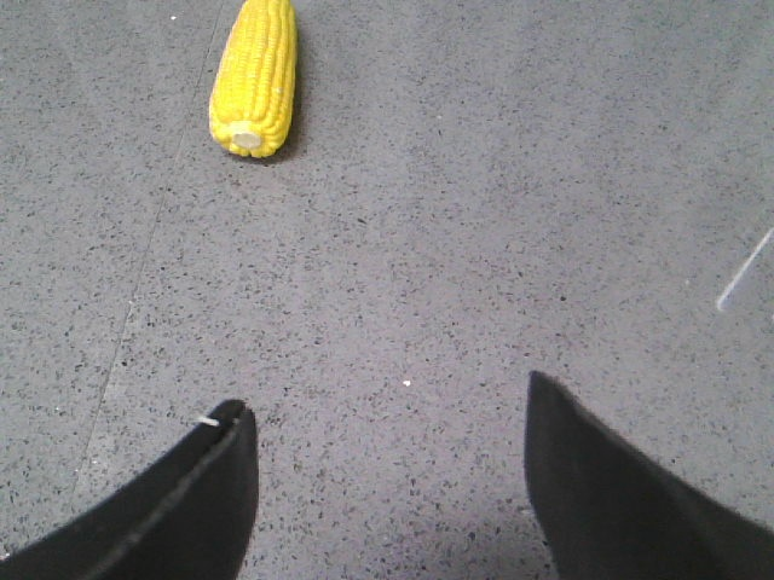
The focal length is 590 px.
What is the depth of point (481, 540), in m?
0.257
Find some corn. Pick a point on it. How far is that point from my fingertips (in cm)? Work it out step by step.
Where the fingertips would meet: at (398, 439), depth: about 11.7 cm
Corn: at (250, 99), depth: about 36.8 cm
Ahead = object depth - fingertip depth = 36.8 - 11.7 = 25.1 cm
Right of the fingertips: about -8.4 cm
Down from the fingertips: about -14.1 cm
Straight-line distance = sqrt(ahead^2 + right^2 + down^2) = sqrt(25.1^2 + (-8.4)^2 + (-14.1)^2) = 30.0 cm
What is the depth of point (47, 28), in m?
0.479
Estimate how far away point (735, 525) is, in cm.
7.0
